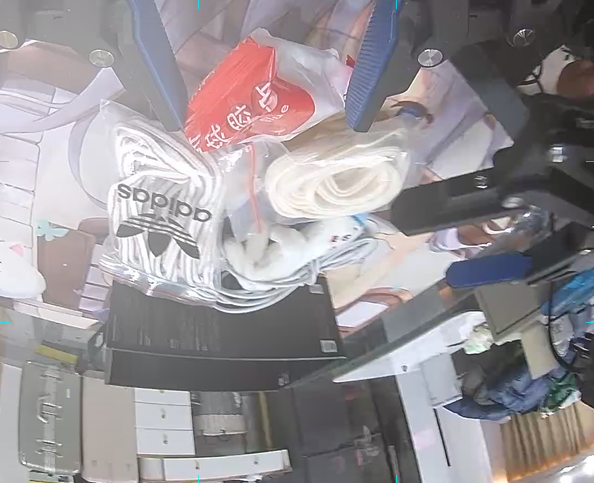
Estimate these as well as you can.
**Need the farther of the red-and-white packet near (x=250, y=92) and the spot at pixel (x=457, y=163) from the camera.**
spot at pixel (x=457, y=163)

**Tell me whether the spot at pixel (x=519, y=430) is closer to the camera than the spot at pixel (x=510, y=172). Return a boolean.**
false

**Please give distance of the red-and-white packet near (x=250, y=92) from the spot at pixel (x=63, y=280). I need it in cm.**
24.5

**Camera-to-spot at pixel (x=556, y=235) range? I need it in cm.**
15.3

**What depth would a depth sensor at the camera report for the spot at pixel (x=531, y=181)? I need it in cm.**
8.8

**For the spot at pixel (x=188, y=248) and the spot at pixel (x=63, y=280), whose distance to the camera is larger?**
spot at pixel (x=63, y=280)

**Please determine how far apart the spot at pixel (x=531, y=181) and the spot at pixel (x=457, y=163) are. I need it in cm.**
13.0

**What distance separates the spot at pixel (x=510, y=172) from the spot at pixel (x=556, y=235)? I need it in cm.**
10.7

